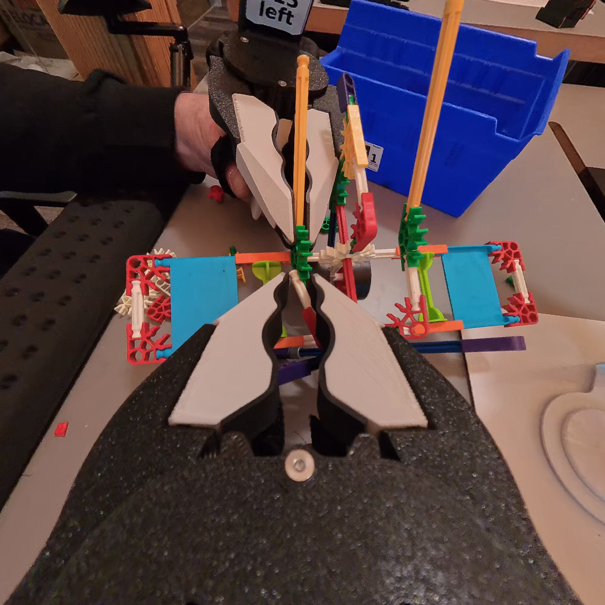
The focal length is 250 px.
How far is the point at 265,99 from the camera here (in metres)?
0.171

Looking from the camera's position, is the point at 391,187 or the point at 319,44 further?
the point at 319,44

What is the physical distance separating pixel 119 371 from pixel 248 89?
0.224 m

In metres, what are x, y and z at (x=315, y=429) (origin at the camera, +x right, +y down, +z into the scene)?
(0.010, 0.093, 0.186)

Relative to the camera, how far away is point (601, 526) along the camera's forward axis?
162mm

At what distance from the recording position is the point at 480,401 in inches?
7.76

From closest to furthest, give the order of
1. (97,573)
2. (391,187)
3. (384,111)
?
(97,573) → (384,111) → (391,187)

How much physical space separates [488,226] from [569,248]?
86 millimetres

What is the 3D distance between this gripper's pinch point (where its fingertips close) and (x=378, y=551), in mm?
125

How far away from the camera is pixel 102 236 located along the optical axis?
0.240 metres

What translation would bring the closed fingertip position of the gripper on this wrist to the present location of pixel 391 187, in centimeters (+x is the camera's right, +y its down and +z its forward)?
(10.9, -12.8, 16.2)

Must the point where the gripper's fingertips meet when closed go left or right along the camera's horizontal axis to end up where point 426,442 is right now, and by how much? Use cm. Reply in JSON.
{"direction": "right", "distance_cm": 2.8}

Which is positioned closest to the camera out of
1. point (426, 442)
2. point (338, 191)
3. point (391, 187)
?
point (426, 442)

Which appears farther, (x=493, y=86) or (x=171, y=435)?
(x=493, y=86)

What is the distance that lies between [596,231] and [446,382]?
38.7 centimetres

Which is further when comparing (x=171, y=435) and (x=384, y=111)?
(x=384, y=111)

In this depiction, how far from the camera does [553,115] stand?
0.422m

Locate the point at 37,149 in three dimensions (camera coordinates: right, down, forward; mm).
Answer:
(-246, -142, 236)

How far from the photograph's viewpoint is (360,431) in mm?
67

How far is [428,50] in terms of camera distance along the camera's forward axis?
345 mm

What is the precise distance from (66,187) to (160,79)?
0.417 meters

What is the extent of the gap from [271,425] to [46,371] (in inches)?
6.56

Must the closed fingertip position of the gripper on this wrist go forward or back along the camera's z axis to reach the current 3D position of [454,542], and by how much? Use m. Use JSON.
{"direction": "back", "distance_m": 0.111}

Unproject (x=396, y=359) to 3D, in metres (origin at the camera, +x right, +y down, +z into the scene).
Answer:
(0.030, 0.018, 0.081)

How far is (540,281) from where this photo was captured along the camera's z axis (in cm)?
25.8

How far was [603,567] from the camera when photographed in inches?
6.01

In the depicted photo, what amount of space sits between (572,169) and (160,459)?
0.548 meters
